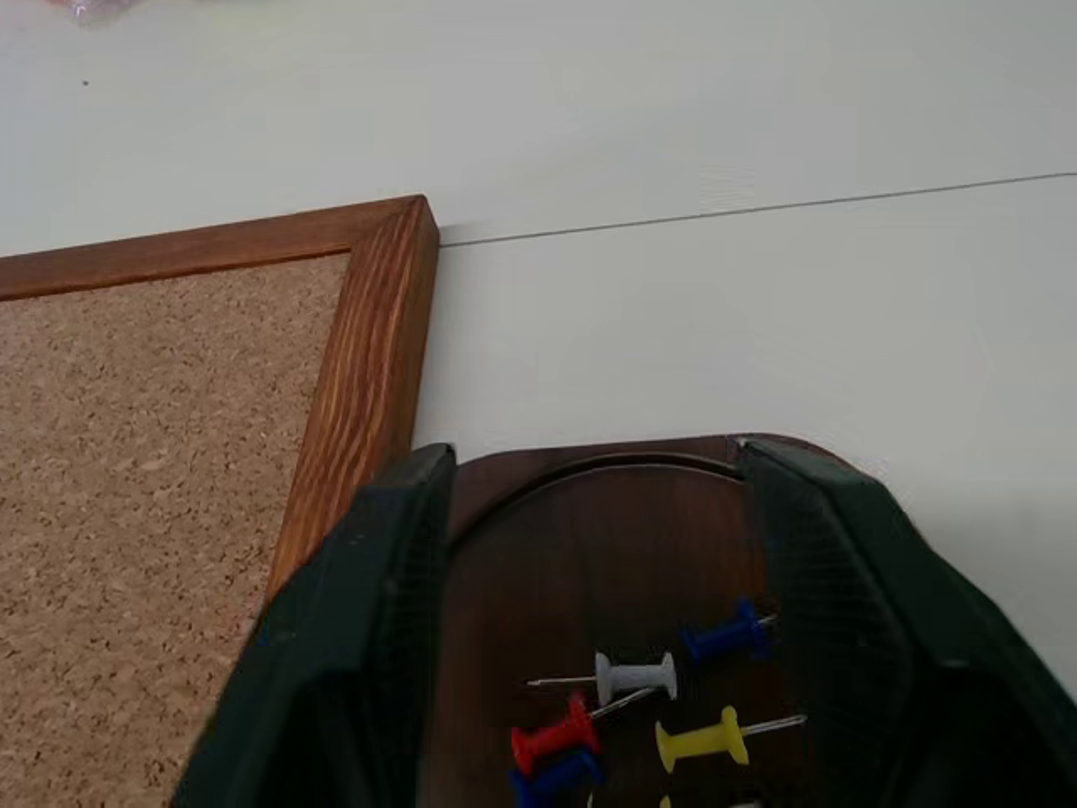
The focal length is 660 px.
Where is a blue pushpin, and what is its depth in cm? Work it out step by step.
Location: (746, 632)
Endpoints: (681, 634), (764, 627)
Size in pixels = sqrt((764 - 681)^2 + (634 - 627)^2) = 83 px
True size: about 1.4 cm
Depth = focal length * true size / size in pixels = 660 * 1.4 / 83 = 11.1 cm
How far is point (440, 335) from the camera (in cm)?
16.5
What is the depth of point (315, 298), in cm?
17.3
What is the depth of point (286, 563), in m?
0.129
